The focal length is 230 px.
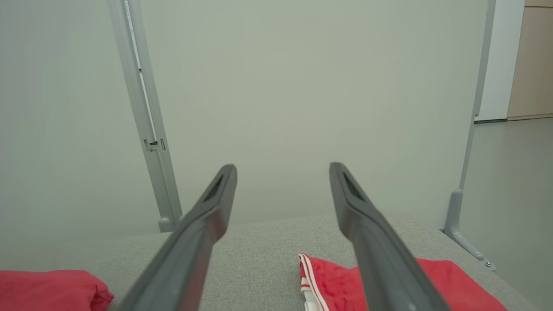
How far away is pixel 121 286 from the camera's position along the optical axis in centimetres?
32.9

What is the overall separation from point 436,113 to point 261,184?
0.593 meters

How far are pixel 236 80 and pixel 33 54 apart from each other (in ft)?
1.870

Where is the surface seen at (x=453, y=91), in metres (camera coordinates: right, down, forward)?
(0.543, -0.195, 0.703)

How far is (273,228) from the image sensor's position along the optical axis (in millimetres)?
468

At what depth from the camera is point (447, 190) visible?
80.0cm

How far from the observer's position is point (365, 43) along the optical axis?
65.2cm

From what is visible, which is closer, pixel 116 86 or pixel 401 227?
pixel 401 227

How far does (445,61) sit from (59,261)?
103.8cm

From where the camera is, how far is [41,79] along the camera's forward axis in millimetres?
622

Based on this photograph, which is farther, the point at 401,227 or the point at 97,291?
the point at 401,227

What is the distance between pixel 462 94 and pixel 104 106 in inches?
42.32

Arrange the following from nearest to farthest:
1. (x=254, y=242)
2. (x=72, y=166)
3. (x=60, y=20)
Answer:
(x=254, y=242) → (x=60, y=20) → (x=72, y=166)

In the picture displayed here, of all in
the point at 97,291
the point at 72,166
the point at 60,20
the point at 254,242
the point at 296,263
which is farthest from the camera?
the point at 72,166

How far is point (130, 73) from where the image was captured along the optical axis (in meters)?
0.637

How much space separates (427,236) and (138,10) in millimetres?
845

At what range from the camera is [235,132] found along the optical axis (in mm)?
701

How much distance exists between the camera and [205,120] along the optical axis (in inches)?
27.00

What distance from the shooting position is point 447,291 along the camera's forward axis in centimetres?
25.7

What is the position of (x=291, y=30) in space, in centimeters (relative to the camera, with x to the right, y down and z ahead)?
(4.3, -34.2, 63.2)

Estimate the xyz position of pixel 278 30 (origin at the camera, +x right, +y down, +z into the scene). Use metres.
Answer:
(0.006, -0.344, 0.629)

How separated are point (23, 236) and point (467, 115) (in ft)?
5.011

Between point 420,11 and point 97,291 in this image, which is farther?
point 420,11
